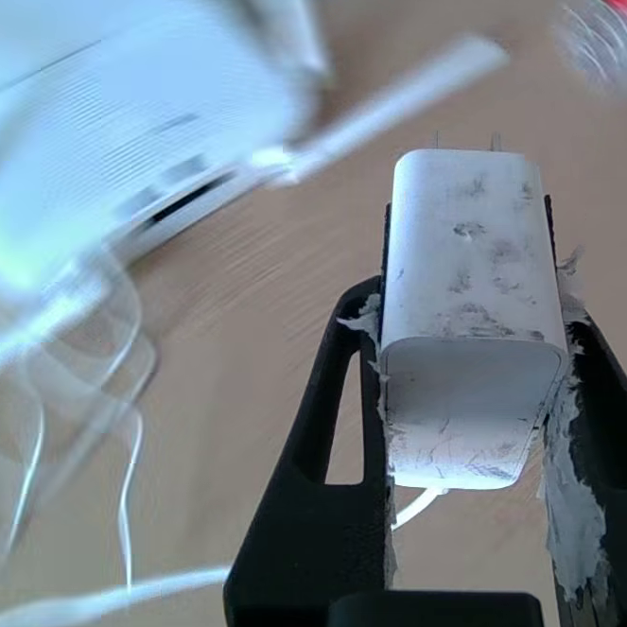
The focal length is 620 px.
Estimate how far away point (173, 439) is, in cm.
32.7
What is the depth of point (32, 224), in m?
0.34
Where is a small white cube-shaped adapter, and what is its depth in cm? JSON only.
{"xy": [473, 358], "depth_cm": 9.3}
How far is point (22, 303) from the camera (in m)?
0.35
